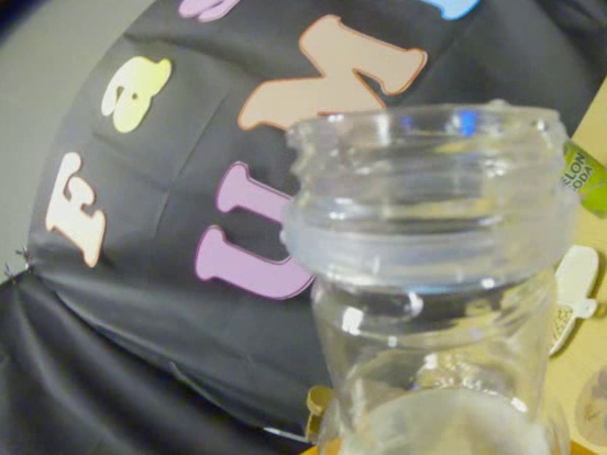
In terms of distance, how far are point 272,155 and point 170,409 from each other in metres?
0.73

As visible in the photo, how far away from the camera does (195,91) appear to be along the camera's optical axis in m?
0.83

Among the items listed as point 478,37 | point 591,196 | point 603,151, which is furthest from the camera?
point 478,37

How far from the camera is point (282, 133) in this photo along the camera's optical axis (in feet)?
2.58

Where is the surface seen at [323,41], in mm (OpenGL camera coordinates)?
(-6, 491, -736)

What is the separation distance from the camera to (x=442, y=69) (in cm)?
67.7

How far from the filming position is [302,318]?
2.712ft

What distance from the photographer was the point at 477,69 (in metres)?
0.65

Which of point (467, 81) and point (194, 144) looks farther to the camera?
point (194, 144)

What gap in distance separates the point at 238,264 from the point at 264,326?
183mm

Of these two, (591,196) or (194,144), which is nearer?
(591,196)

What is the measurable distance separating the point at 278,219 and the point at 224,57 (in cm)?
50.1

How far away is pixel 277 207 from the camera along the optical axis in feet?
2.65

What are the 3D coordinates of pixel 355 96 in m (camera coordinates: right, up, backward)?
(0.086, 0.325, -0.733)

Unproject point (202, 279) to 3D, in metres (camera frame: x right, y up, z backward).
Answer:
(-0.262, -0.134, -0.886)

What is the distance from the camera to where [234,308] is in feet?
2.86

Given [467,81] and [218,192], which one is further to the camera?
[218,192]

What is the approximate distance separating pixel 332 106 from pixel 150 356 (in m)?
0.87

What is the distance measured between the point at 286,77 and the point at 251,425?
0.94 m

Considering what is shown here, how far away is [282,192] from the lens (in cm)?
80.2

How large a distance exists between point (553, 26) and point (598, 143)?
0.40 m

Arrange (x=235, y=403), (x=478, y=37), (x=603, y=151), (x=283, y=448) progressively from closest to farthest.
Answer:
(x=603, y=151) < (x=478, y=37) < (x=283, y=448) < (x=235, y=403)

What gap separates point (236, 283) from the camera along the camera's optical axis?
86.1 cm
